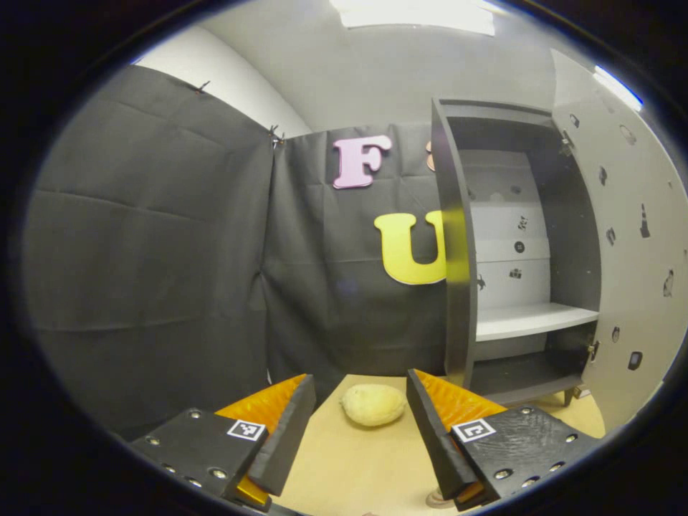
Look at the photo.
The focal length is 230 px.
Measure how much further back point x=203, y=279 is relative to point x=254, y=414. 0.652 m
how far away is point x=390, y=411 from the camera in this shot 0.492 m
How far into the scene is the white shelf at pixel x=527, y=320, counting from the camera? 0.416 m
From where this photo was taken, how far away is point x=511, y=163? 0.612 m
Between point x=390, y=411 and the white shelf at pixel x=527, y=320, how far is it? 0.458 m
